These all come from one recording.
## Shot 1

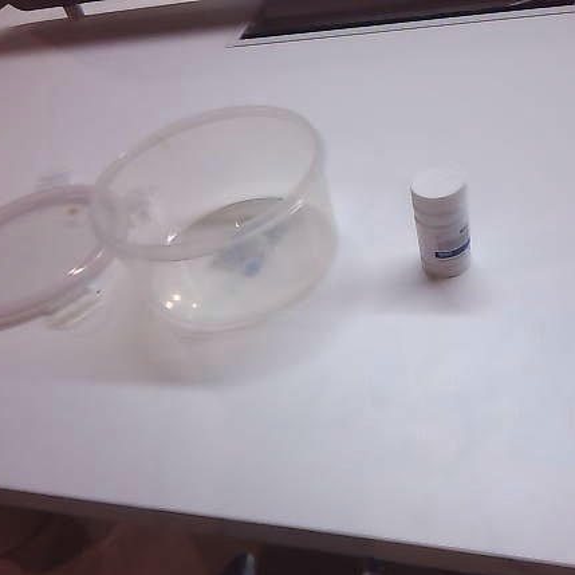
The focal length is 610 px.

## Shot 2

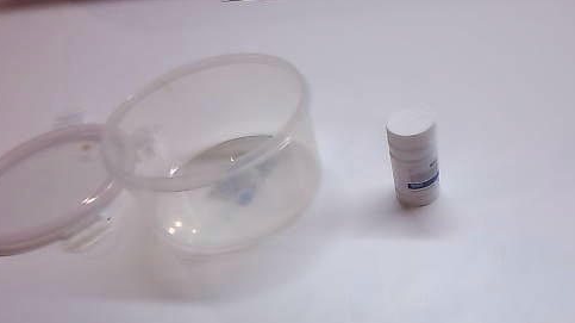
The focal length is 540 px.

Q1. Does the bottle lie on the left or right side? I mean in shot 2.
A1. right

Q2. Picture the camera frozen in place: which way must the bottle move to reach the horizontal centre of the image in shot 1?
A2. left

